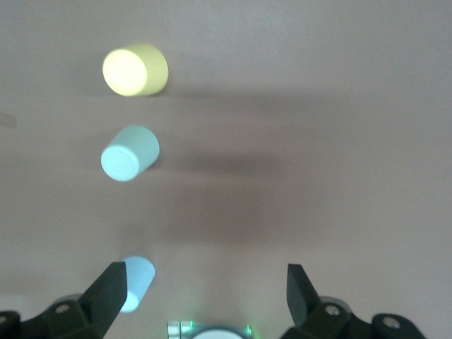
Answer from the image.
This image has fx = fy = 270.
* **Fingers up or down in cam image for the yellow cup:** Up
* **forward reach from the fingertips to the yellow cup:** 8 inches
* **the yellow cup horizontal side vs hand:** Left
